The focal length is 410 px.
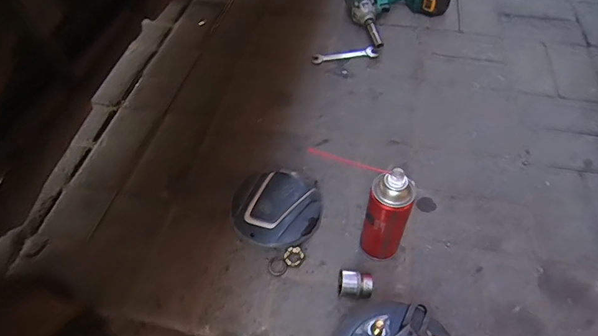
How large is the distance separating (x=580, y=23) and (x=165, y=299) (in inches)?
43.74

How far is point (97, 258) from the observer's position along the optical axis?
24.79 inches

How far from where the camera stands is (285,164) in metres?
0.75

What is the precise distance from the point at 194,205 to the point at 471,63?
0.67 metres

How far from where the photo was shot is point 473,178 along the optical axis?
727 millimetres

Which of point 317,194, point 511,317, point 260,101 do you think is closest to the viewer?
point 511,317

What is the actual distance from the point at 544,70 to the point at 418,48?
0.27m

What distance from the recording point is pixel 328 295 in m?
0.60

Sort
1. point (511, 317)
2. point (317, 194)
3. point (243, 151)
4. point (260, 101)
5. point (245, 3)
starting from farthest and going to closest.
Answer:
point (245, 3) → point (260, 101) → point (243, 151) → point (317, 194) → point (511, 317)

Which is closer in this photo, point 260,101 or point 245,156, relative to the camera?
point 245,156

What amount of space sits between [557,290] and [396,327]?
0.27 metres

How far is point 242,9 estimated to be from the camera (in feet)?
3.45

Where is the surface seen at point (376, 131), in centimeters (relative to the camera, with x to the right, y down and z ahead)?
(14.9, -7.1, 79.9)

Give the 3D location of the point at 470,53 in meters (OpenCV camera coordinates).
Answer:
(0.387, -0.258, 0.930)

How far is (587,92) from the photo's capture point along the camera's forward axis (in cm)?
85.8

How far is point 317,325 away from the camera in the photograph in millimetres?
583

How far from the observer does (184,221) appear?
0.68 meters

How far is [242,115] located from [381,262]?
387 mm

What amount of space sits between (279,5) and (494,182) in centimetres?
68.6

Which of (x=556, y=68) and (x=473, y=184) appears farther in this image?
(x=556, y=68)

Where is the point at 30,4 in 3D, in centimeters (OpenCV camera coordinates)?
(-23.2, -14.2, 36.0)

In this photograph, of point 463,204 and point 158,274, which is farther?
point 463,204

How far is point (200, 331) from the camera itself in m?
0.58
